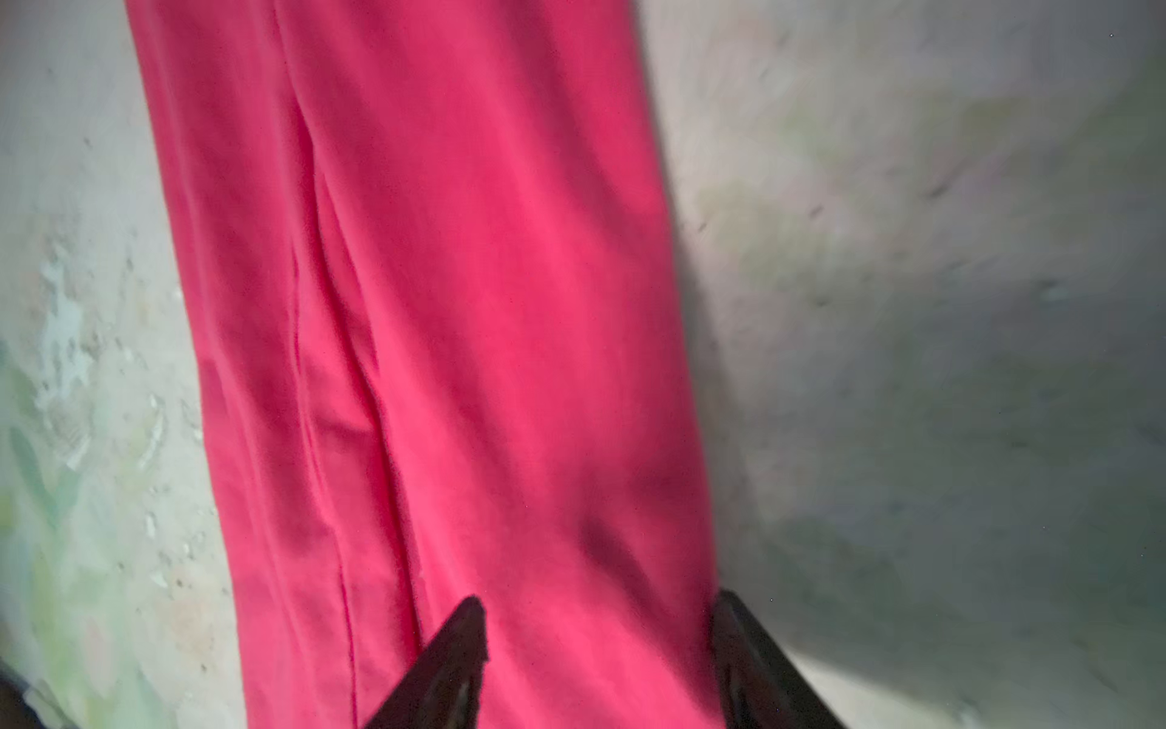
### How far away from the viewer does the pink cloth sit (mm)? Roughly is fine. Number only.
116

